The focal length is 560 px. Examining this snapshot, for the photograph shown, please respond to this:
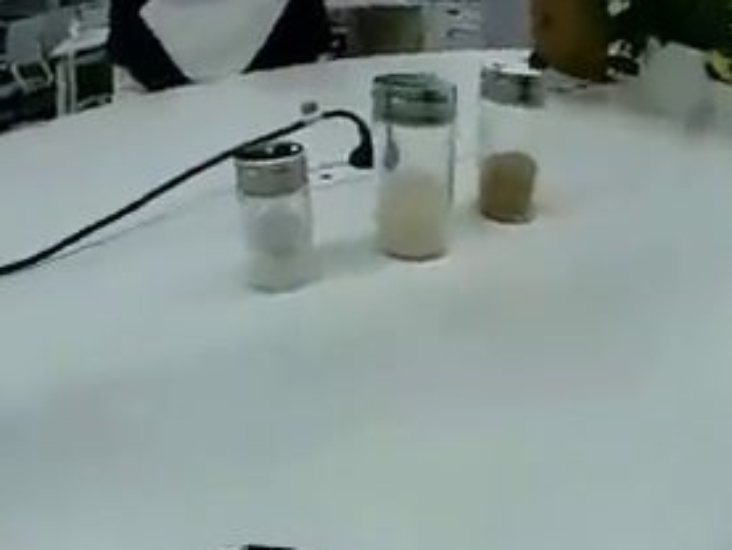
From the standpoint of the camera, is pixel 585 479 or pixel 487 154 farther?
pixel 487 154

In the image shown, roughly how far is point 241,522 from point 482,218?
1.047 feet

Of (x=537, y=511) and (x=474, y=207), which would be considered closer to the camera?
(x=537, y=511)

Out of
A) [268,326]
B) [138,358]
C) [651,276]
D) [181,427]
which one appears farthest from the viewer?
[651,276]

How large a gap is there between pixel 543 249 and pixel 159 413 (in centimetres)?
29.4

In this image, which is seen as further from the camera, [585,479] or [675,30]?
[675,30]

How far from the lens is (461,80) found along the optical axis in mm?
897

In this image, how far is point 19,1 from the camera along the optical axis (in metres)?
3.584

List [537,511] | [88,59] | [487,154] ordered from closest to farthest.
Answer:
[537,511], [487,154], [88,59]

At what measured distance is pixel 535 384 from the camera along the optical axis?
0.282 metres

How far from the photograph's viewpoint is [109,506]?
21.1 centimetres

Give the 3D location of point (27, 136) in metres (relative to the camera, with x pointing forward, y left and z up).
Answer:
(0.802, 0.555, 0.261)

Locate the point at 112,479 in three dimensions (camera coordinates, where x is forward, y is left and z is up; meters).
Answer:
(0.224, 0.116, -0.093)

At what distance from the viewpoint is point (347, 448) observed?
24.6 centimetres

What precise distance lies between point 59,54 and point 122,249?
262.4 cm

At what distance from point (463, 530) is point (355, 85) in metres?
0.787

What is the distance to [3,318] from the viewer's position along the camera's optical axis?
339 millimetres

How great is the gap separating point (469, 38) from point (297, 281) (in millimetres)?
2400

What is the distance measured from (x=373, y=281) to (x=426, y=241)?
4.9cm

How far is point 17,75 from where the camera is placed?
329.4 centimetres

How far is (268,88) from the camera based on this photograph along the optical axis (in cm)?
89.0

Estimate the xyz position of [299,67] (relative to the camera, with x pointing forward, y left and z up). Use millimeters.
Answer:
(1042, 115, 412)

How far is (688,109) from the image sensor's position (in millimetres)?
796
